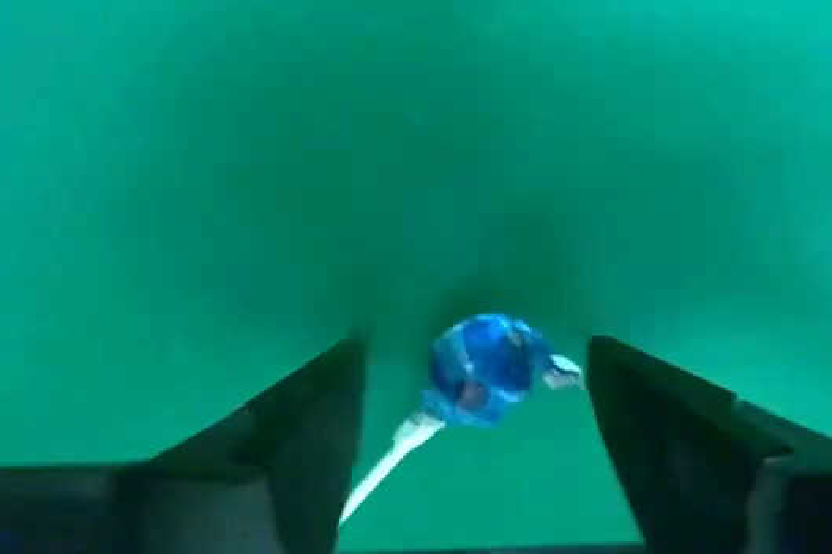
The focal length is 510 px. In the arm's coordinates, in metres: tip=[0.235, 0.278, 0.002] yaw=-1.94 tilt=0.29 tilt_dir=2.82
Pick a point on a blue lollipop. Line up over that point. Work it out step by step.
Blue lollipop: at (482, 365)
Spot straight below the gripper: (486, 359)
Offset right in the image ≈ -0.002 m
Offset up in the image ≈ 0.005 m
Image right, in the arm's axes = (cos(yaw), sin(yaw)) = (cos(-1.94), sin(-1.94)) = (-0.361, -0.933)
Image up, in the arm's axes = (-sin(yaw), cos(yaw)) = (0.933, -0.361)
Move = offset right × image right + offset up × image up = -0.002 × (-0.361, -0.933) + 0.005 × (0.933, -0.361) = (0.005, 0.000) m
New position = tip + move = (0.235, 0.278) + (0.005, 0.000) = (0.240, 0.278) m
Length of the move = √(0.005² + 0.000²) = 0.005 m
Already lined up (within 0.02 m)? 0.005 < 0.02, so yes
